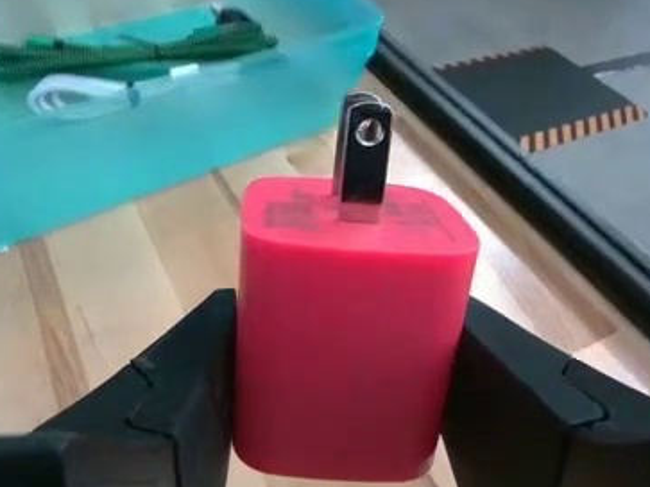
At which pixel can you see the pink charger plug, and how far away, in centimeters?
(348, 323), 8.6 centimeters

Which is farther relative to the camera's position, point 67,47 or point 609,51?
point 609,51

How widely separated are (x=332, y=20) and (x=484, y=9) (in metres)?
2.475

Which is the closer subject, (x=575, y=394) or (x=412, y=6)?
(x=575, y=394)

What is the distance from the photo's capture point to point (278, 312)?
0.278ft

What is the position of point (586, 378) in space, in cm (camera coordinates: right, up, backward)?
(3.3, -1.7, -7.6)

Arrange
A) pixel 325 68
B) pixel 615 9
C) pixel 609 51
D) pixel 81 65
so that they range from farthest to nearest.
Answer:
pixel 615 9 → pixel 609 51 → pixel 81 65 → pixel 325 68

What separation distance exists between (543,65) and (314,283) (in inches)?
96.35

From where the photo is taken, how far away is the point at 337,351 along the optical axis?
0.288 feet

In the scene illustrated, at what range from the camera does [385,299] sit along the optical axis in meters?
0.085

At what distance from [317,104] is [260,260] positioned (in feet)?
0.832

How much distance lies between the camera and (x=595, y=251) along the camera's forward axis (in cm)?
29.3

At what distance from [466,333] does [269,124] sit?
0.236 meters

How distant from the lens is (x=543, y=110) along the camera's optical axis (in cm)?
204.2

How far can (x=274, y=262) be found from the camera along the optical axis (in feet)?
0.269

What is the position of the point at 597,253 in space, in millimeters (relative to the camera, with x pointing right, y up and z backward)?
(132, -4, -292)

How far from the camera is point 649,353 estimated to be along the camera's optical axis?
272 mm

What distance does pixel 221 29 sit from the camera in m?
0.362
